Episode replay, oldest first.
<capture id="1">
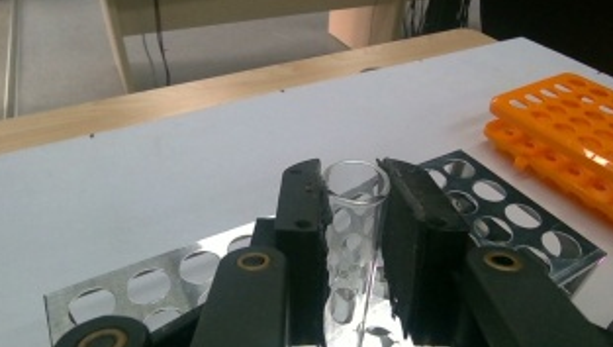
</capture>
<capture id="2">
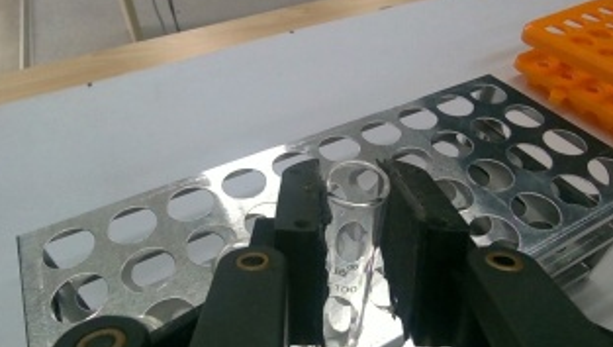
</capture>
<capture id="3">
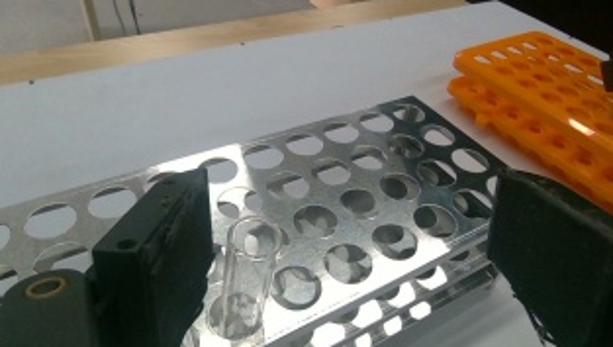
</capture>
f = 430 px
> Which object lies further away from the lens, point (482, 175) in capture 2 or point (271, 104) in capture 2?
Point (271, 104) in capture 2 is deeper.
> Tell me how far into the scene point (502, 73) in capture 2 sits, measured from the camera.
I'd estimate 37 centimetres.
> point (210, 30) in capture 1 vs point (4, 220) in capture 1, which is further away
My answer is point (210, 30) in capture 1.
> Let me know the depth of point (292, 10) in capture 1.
Roughly 159 centimetres.
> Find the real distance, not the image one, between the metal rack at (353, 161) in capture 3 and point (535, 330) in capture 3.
Around 13 centimetres, point to point.
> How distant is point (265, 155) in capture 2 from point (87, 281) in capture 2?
Somewhere around 8 centimetres.
